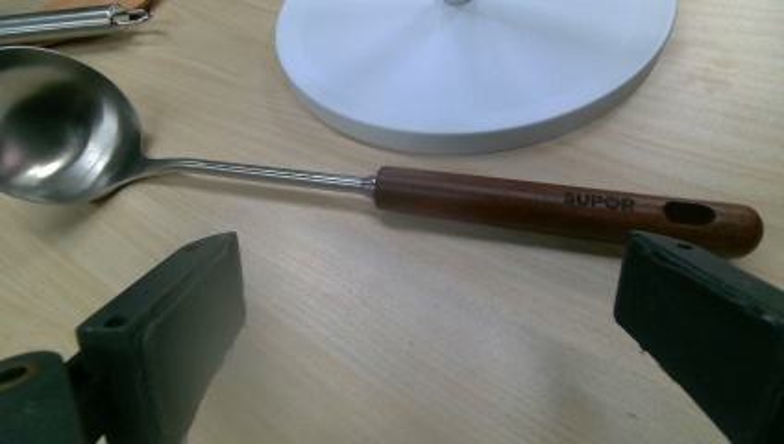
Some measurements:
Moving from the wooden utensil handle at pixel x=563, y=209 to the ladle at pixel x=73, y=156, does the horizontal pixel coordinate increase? no
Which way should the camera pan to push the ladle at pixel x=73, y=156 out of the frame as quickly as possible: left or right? right
